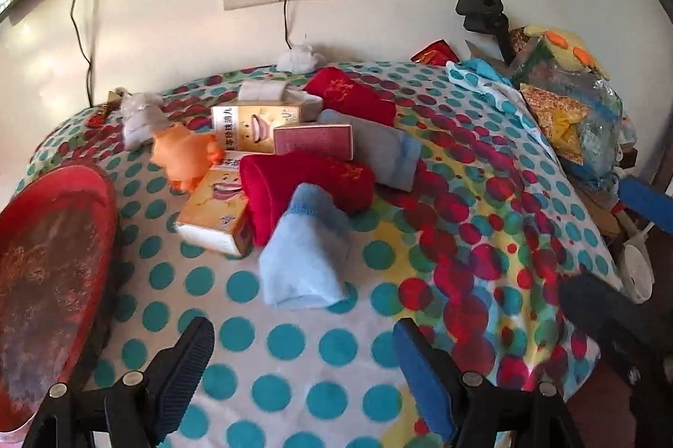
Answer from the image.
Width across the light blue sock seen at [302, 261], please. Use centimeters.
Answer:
5
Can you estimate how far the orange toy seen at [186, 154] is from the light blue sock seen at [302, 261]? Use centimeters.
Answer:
15
